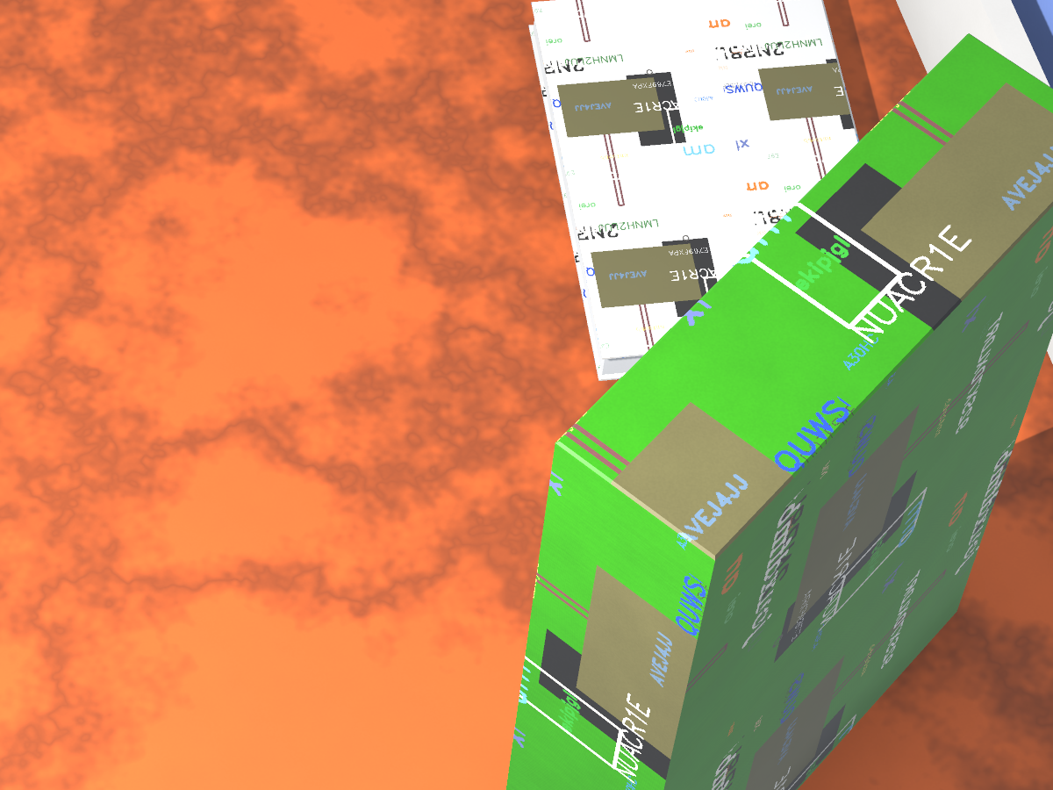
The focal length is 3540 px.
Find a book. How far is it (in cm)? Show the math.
Position in the image: (681, 145)
Edges: (561, 193), (856, 134)
Apparent size = √((856 − 561)² + (193 − 134)²) = 301 px
Real size ≈ 11.9 cm
Depth = focal length × real size / apparent size = 3540 × 11.9 / 301 = 140.0 cm
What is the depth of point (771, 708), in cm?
113.1
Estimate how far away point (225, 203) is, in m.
1.367
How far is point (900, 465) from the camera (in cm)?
107.4
